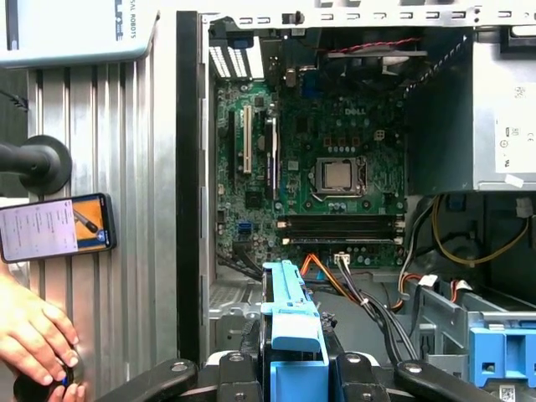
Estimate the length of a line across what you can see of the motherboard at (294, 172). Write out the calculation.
Physical size ≈ 24.3 cm
Edge pixels: (217, 172), (404, 172)
Apparent size = 404 − 217 = 187 px
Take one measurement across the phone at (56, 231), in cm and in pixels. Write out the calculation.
Physical size ≈ 7.7 cm
Edge pixels: (52, 200), (60, 256)
Apparent size = √((60 − 52)² + (256 − 200)²) = 57 px
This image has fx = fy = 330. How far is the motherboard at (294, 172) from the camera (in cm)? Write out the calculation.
Distance from the camera = focal length × physical size / apparent size = 330 × 24.3 / 187 = 42.9 cm
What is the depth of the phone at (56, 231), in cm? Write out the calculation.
Distance from the camera = focal length × physical size / apparent size = 330 × 7.7 / 57 = 44.6 cm
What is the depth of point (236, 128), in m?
0.434
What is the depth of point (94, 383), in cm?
46.5
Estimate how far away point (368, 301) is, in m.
0.377
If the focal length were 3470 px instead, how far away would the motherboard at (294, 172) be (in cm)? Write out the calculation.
Distance from the camera = focal length × physical size / apparent size = 3470 × 24.3 / 187 = 450.9 cm
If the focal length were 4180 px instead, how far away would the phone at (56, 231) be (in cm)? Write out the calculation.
Distance from the camera = focal length × physical size / apparent size = 4180 × 7.7 / 57 = 564.7 cm
